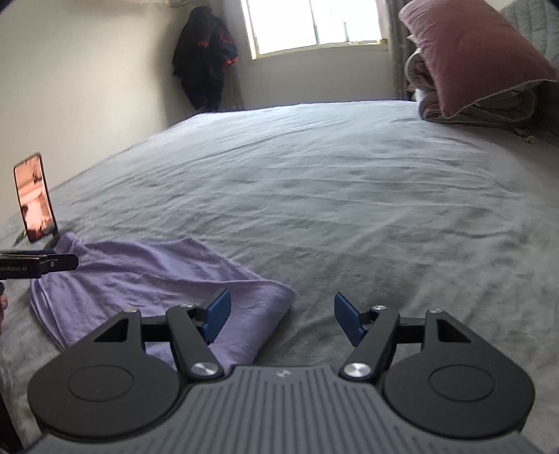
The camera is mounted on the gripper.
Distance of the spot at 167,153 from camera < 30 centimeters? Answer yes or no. no
